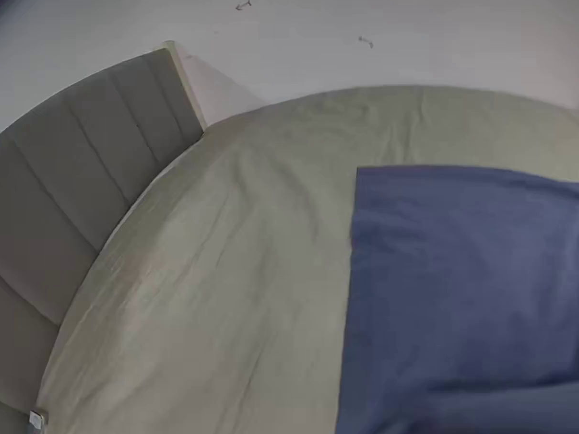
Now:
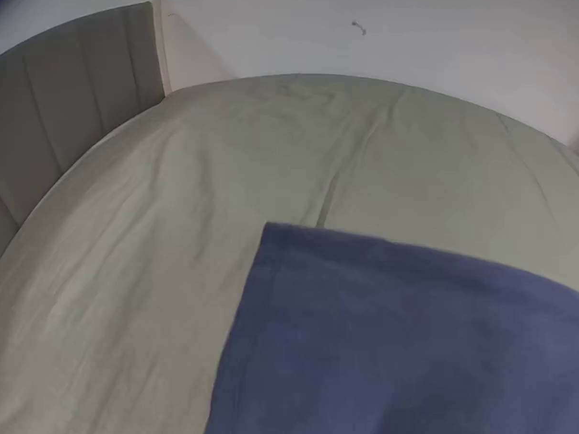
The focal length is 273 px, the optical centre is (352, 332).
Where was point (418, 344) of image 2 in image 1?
[496, 272]
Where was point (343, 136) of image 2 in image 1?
[391, 139]
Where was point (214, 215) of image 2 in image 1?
[315, 208]
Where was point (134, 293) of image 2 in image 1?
[263, 267]
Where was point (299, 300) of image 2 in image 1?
[405, 253]
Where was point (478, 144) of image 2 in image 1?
[500, 127]
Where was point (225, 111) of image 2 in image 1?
[277, 132]
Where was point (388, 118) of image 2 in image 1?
[421, 119]
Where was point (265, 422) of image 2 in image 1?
[403, 332]
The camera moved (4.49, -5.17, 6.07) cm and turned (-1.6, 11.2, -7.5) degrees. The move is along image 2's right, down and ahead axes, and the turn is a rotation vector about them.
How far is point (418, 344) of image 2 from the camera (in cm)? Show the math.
In image 1: (496, 272)
Lens distortion: too large to triangulate
Depth by eye ≈ 16.9 cm
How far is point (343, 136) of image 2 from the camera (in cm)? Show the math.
In image 1: (391, 139)
Lens distortion: too large to triangulate
Depth by eye ≈ 30.2 cm
